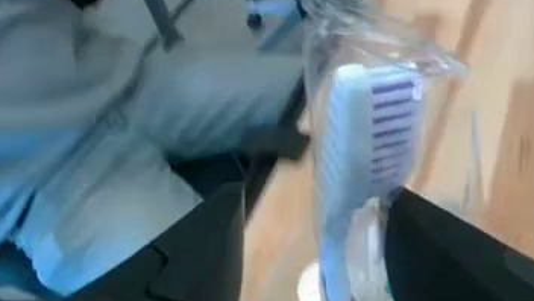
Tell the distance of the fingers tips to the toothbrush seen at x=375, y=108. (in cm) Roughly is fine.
around 3 cm
